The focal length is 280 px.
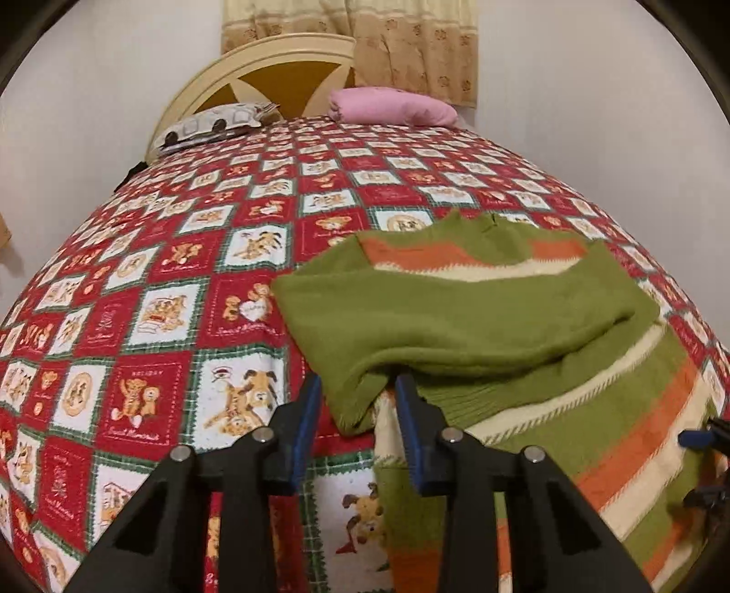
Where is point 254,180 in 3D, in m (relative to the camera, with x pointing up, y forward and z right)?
(0.260, 0.487, -0.207)

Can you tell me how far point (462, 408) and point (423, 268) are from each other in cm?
14.6

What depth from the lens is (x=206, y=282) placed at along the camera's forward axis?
26.7 cm

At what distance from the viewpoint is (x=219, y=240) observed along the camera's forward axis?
325 mm

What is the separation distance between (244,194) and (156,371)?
35.5 cm

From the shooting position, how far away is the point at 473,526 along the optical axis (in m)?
0.044

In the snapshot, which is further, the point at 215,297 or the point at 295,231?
the point at 295,231

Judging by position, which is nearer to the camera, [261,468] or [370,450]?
[261,468]

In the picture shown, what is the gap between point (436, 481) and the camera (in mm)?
63

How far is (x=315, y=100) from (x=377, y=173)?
3.733ft

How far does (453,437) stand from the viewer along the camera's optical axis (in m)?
0.076

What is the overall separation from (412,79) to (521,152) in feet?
3.290

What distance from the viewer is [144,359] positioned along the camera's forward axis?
0.643ft

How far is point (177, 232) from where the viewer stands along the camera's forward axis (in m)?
0.350

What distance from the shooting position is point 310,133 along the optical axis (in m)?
0.825

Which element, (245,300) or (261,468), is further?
(245,300)

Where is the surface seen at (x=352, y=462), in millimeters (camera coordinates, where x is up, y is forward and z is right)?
(-91, 149, -3)
